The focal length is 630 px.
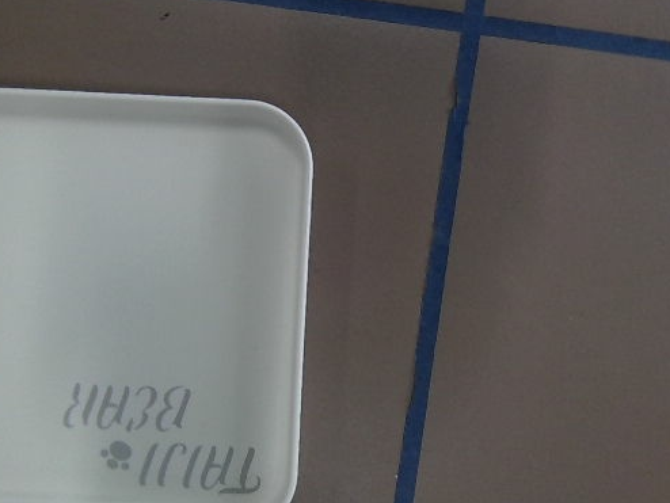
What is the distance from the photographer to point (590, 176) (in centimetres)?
33.4

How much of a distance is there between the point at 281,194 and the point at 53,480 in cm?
19.4

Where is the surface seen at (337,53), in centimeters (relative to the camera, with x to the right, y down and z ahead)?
(0.1, -10.4, 33.1)

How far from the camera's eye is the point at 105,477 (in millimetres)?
330

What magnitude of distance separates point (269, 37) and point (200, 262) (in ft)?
0.406

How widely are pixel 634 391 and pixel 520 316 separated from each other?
0.073 metres

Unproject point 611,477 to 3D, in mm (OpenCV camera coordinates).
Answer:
(148, 122, 335)

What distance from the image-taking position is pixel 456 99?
332mm

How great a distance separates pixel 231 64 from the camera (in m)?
0.331

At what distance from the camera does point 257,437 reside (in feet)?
1.083

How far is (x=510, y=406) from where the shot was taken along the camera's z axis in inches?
13.15

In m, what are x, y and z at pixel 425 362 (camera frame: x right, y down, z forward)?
(0.048, 0.059, 0.333)

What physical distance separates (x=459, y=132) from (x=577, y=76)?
69 mm

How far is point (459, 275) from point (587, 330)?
0.075 metres

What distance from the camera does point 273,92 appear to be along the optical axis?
0.331m

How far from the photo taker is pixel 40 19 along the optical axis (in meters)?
0.330

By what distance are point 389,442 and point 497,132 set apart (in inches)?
6.86

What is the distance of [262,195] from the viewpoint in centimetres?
32.9
